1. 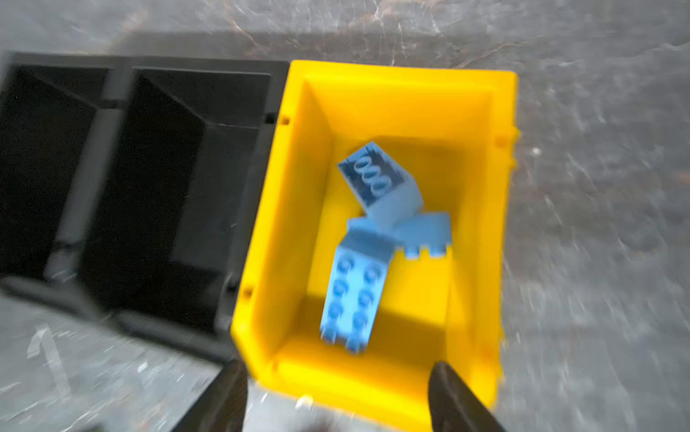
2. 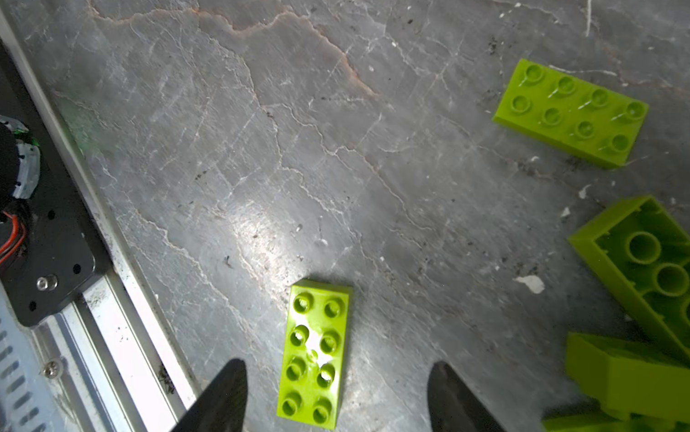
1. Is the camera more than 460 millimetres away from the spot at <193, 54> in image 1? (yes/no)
No
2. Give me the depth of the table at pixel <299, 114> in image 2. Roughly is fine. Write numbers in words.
One hundred eighty-seven millimetres
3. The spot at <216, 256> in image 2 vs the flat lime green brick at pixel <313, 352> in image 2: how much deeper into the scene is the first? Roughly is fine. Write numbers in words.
Thirty millimetres
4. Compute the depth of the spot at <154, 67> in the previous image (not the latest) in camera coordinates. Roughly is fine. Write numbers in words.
One hundred ninety-four millimetres
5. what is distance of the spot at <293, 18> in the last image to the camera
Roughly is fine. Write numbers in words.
One hundred eighty-nine millimetres
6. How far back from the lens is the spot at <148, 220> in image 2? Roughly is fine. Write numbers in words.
Two hundred one millimetres
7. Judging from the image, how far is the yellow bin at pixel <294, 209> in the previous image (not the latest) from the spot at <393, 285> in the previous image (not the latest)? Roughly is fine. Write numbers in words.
Eighty-six millimetres
